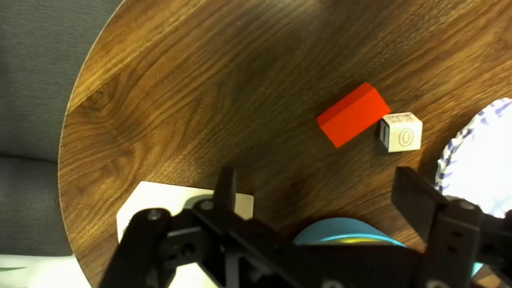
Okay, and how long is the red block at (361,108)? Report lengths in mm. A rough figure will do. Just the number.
59
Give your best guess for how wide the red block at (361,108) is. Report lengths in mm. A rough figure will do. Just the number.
37
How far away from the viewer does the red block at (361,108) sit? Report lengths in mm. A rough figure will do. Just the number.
271
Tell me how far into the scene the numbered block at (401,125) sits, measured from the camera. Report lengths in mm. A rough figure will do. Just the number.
278
